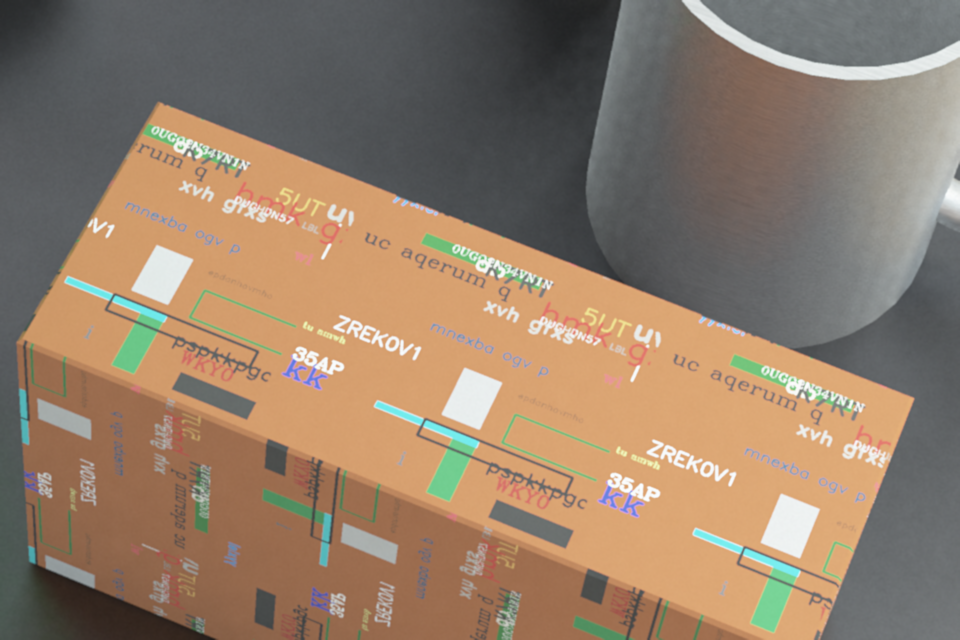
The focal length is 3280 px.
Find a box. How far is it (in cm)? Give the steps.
Position in the image: (416, 424)
Edges: (35, 311), (826, 620)
Size in the image = sqrt((826 - 35)**2 + (620 - 311)**2) = 849 px
True size ~ 15.6 cm
Depth = focal length * true size / size in the image = 3280 * 15.6 / 849 = 60.3 cm
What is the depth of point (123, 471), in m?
0.630
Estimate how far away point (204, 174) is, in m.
0.628
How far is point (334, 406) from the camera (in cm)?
60.4
